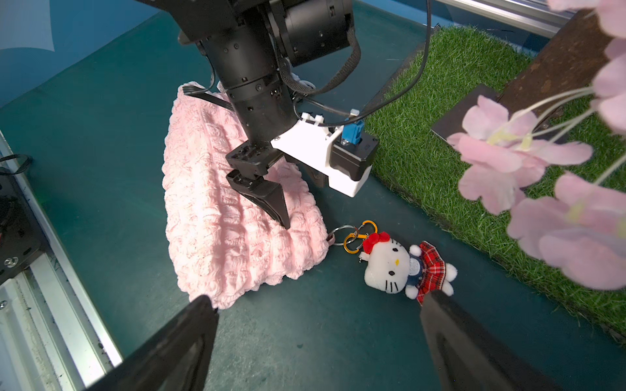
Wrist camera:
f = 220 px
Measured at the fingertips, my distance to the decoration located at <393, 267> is nineteen centimetres.
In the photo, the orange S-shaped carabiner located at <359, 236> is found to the right of the gripper.
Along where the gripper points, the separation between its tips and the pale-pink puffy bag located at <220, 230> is thirteen centimetres.
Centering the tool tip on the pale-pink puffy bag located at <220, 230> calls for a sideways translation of ten centimetres left.
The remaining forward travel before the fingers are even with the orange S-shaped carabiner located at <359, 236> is seventeen centimetres.
